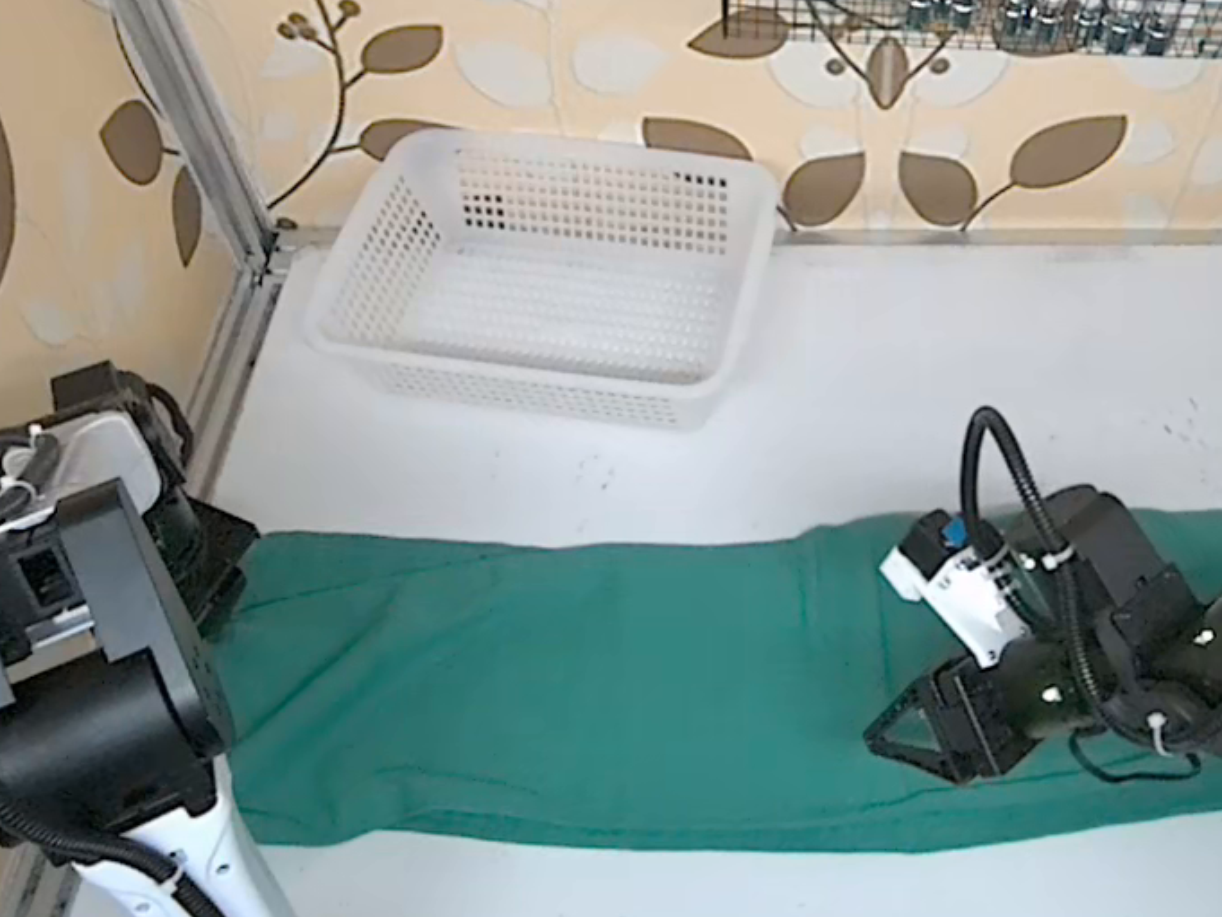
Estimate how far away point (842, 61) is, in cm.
112.4
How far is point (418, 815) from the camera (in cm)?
88.4
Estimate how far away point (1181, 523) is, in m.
1.02
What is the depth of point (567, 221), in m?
1.20
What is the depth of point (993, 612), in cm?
77.1
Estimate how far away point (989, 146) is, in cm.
119.1
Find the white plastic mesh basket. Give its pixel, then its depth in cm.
(609, 284), 119.2 cm
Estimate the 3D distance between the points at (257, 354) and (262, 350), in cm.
0.5
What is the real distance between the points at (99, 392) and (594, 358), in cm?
41.6
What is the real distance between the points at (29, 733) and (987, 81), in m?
0.86
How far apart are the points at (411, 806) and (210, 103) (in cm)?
63.7
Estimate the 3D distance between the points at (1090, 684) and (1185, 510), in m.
0.40
